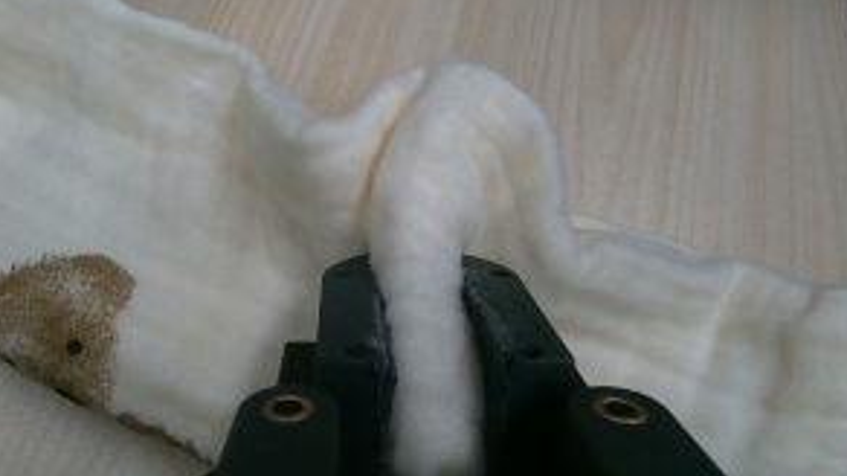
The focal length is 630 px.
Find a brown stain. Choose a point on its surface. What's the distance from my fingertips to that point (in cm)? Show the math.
Where the fingertips would meet: pixel (413, 312), depth ≈ 11.4 cm
Brown stain: pixel (36, 312), depth ≈ 8.5 cm
Forward = object depth - fingertip depth = 8.5 - 11.4 = -2.9 cm
Right of the fingertips ≈ -5.3 cm
Down from the fingertips ≈ -0.2 cm
Distance = sqrt(forward^2 + right^2 + down^2) = sqrt((-2.9)^2 + (-5.3)^2 + (-0.2)^2) = 6.0 cm
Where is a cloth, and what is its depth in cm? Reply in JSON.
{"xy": [36, 161], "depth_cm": 10.0}
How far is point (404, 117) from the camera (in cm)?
11.5
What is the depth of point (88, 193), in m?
0.099
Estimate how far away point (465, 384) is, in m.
0.083
